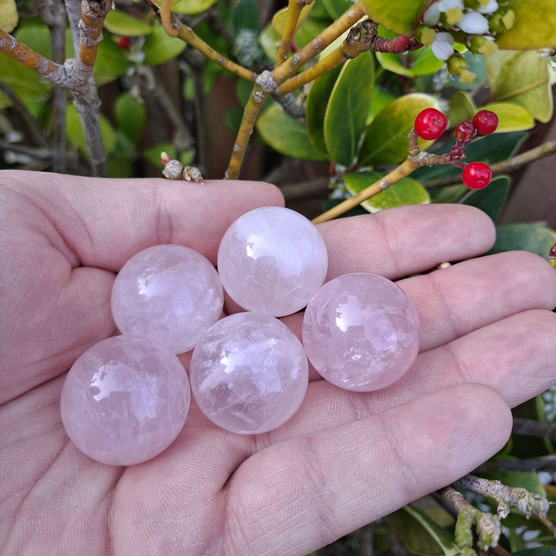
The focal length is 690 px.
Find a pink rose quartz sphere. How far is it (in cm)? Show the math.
Pixel: (125, 400)
Edges: (79, 449), (172, 352)
Size in the image = sqrt((172 - 79)^2 + (449 - 352)^2) = 134 px
True size: about 3.6 cm
Depth = focal length * true size / size in the image = 690 * 3.6 / 134 = 18.5 cm
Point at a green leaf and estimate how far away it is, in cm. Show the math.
Pixel: (349, 108)
Edges: (336, 162), (363, 53)
Size in the image = sqrt((363 - 336)^2 + (162 - 53)^2) = 112 px
True size: about 3.5 cm
Depth = focal length * true size / size in the image = 690 * 3.5 / 112 = 21.6 cm
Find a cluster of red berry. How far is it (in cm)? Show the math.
Pixel: (463, 137)
Edges: (428, 108), (491, 177)
Size in the image = sqrt((491 - 428)^2 + (177 - 108)^2) = 93 px
True size: about 2.4 cm
Depth = focal length * true size / size in the image = 690 * 2.4 / 93 = 17.8 cm
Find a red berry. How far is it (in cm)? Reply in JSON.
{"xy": [430, 124], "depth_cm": 17.9}
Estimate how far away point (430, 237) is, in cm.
23.2
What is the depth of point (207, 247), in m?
0.231
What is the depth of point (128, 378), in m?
0.186
